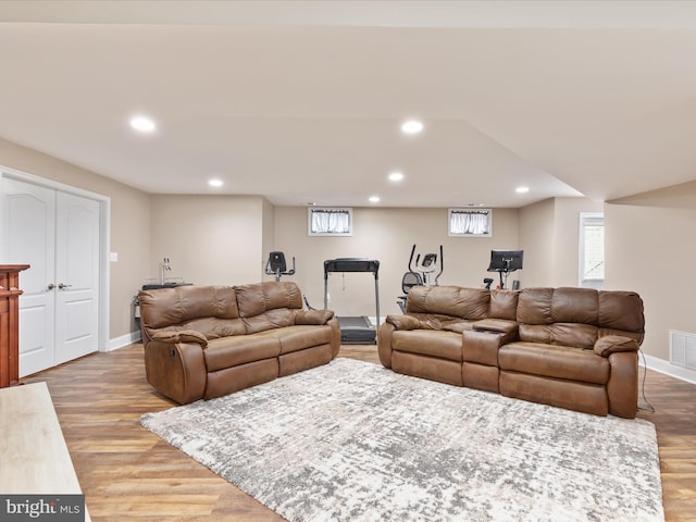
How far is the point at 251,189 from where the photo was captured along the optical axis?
5.90 metres

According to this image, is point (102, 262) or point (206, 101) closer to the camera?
point (206, 101)

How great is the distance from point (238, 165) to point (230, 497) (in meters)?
3.69

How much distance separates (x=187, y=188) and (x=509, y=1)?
18.2 ft

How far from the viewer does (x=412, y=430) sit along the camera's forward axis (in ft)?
8.61

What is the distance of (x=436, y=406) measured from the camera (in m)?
3.10

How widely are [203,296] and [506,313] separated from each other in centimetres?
342

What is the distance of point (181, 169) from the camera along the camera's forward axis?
4656mm

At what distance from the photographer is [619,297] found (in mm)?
3410

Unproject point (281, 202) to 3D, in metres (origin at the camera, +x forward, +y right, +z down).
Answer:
(7.20, -1.36, -1.18)

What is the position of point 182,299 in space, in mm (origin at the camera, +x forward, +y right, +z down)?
(3830, -1794, 418)

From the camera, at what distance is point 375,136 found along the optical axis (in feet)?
11.2

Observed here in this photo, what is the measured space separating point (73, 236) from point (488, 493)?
5.32m

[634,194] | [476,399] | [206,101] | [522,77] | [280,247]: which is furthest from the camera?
[280,247]

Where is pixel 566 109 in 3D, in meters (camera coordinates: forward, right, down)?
(2.43, 1.49, -1.04)

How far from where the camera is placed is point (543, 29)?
5.37ft

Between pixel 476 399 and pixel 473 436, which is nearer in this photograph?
pixel 473 436

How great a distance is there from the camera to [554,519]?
1.70m

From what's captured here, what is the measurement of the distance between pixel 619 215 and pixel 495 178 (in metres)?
1.77

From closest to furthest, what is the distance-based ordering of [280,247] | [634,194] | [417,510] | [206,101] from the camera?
1. [417,510]
2. [206,101]
3. [634,194]
4. [280,247]

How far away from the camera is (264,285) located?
15.3ft

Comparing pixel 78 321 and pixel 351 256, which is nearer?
pixel 78 321

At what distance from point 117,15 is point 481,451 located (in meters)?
3.03
